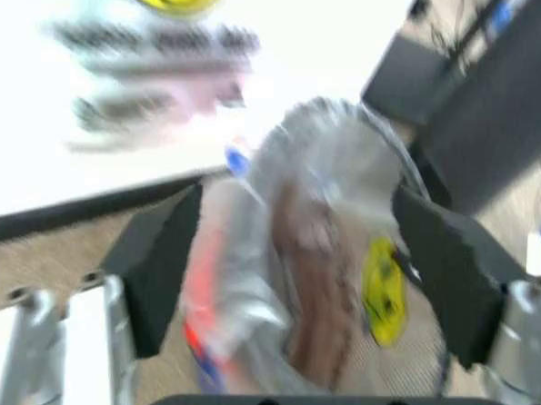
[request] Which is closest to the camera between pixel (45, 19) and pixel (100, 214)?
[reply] pixel (45, 19)
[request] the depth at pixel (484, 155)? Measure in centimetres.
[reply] It's roughly 64.4 cm from the lens.
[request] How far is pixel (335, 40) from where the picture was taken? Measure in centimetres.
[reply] Around 55.2 cm.
